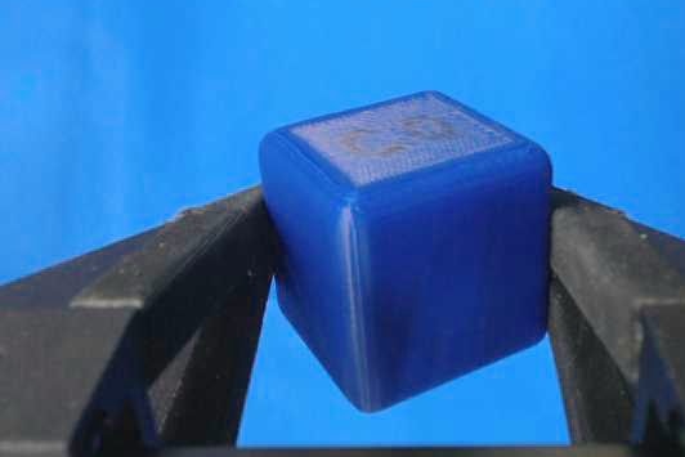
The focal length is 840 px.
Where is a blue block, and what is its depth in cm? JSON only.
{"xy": [406, 236], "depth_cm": 11.8}
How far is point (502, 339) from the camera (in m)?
0.134
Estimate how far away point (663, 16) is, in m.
0.477
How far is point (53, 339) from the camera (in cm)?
8.3
